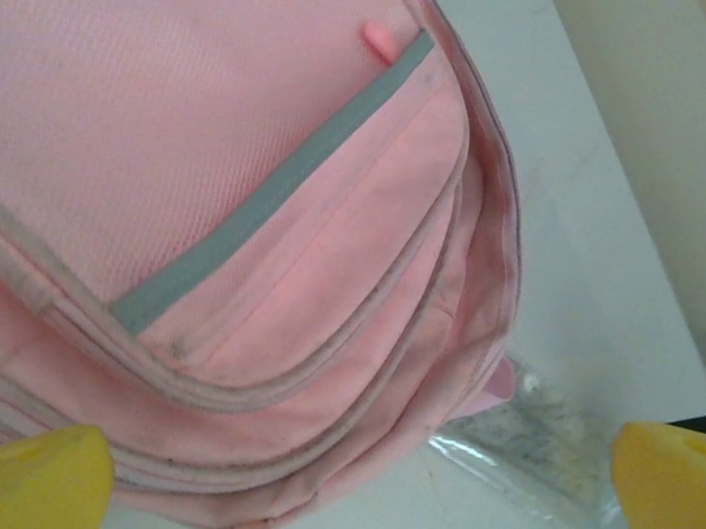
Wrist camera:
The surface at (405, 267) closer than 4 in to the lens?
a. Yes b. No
b. No
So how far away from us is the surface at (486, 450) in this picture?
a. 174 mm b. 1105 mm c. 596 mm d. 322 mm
d. 322 mm
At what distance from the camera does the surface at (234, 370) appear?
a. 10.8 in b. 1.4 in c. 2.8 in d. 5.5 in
d. 5.5 in
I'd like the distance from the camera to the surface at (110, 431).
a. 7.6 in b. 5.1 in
b. 5.1 in
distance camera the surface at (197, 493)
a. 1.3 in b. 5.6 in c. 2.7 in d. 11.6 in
b. 5.6 in
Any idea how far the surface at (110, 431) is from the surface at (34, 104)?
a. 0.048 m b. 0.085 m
b. 0.085 m
